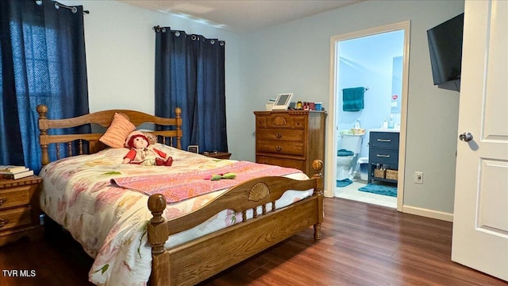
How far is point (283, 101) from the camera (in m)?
3.939
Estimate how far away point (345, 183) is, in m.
4.758
